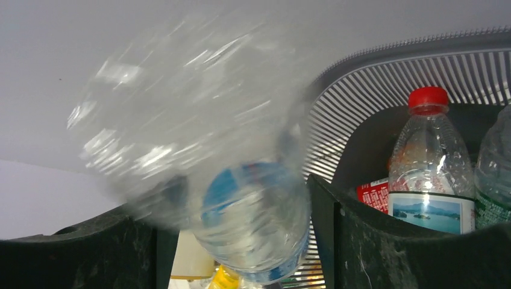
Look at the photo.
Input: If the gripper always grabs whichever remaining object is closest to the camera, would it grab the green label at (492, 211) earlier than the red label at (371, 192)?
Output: Yes
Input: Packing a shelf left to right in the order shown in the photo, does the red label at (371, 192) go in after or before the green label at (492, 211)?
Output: Before
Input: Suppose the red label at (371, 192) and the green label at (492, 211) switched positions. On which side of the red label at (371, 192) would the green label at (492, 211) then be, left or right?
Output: Left
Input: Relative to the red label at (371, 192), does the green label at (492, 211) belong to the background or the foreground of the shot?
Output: The foreground
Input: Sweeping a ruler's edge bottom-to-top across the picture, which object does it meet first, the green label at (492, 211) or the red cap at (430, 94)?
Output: The green label
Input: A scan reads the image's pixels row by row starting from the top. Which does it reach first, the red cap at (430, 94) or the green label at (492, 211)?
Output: The red cap
